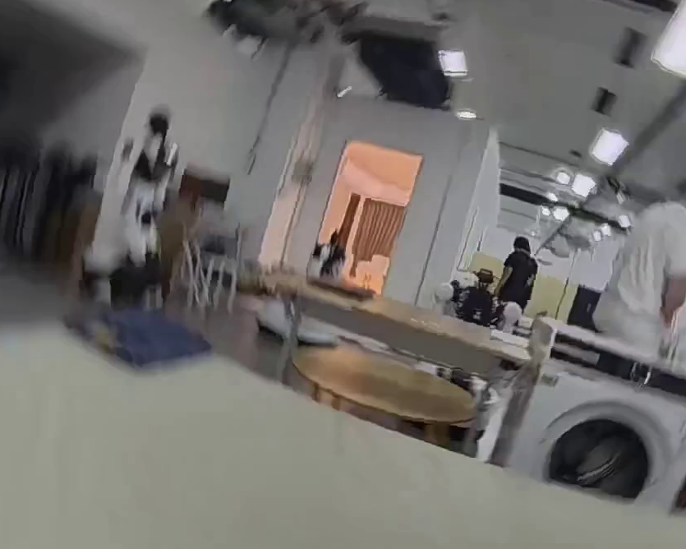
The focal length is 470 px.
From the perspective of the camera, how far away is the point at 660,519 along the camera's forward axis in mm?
682

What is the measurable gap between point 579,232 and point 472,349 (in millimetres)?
7449

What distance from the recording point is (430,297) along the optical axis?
6.145 metres

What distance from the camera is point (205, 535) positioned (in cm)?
42.6

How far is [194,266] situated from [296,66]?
3.221m

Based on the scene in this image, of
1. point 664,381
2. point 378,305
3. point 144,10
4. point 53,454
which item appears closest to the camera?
point 53,454

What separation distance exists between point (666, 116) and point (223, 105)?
553.4 centimetres

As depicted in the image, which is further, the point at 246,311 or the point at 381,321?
the point at 246,311

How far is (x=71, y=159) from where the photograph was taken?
416.3 cm

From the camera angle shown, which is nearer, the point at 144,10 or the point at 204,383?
the point at 204,383

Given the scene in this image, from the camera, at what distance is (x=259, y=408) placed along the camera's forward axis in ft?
2.719

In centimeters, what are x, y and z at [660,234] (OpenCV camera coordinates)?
(131.4, -20.6, 165.7)

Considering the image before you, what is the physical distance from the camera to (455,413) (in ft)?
5.136

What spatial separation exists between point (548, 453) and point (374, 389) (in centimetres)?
66.2

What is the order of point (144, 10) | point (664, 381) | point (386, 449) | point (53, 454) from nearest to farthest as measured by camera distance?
point (53, 454), point (386, 449), point (664, 381), point (144, 10)

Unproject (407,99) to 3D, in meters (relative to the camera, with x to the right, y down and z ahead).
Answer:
(0.808, -2.467, 6.303)

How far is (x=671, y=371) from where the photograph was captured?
111.5 centimetres

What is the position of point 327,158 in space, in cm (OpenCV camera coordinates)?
(-26.2, -166.5, 666.7)

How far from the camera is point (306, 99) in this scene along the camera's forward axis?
6028 mm

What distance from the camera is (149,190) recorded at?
3.570 m

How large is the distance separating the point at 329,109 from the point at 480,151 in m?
2.222

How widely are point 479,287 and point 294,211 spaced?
14.235ft

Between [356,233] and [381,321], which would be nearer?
[381,321]
